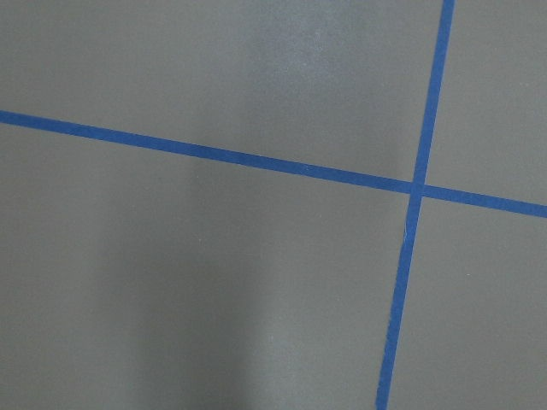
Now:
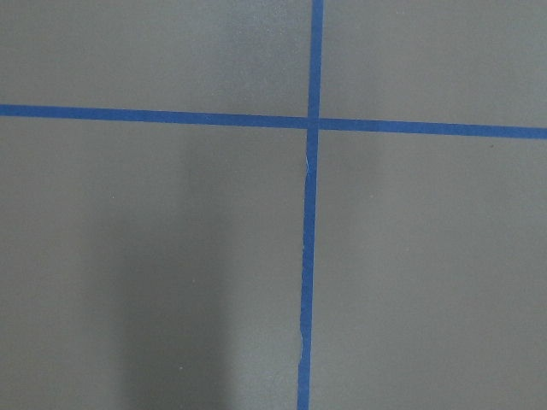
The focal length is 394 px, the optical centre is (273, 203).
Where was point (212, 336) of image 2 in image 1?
[283, 398]
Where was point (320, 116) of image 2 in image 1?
[426, 183]
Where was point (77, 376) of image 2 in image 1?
out of view
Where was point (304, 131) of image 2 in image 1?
[407, 196]
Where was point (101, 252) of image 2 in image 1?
[180, 295]
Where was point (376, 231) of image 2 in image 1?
[468, 312]
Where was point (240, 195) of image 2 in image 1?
[331, 254]
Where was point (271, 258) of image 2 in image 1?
[355, 325]
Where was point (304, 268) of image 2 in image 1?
[388, 340]
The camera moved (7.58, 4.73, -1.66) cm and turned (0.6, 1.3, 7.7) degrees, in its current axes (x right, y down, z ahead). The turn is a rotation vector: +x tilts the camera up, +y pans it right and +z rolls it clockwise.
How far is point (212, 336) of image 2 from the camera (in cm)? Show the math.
Match in image 1: (283, 398)
Lens distortion: small
Without the rotation = (283, 398) rotated by (-0.6, -1.3, -7.7) degrees = (301, 400)
Parallax in x = 301 - 212 = 89 px
Pixels from centre = 301 - 273 = 28 px
Depth = (focal length * move right - pixels from centre * move ahead) / parallax = (394 * 7.58 - 28 * (-1.66)) / 89 = (2986.52 - (-46.48)) / 89 = 3033 / 89 = 34.1 cm
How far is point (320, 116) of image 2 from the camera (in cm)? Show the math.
Match in image 1: (426, 183)
Lens distortion: small
Without the rotation = (426, 183) rotated by (-0.6, -1.3, -7.7) degrees = (412, 168)
Parallax in x = 412 - 320 = 92 px
Pixels from centre = 412 - 273 = 139 px
Depth = (focal length * move right - pixels from centre * move ahead) / parallax = (394 * 7.58 - 139 * (-1.66)) / 92 = (2986.52 - (-230.74)) / 92 = 3217.26 / 92 = 35.0 cm
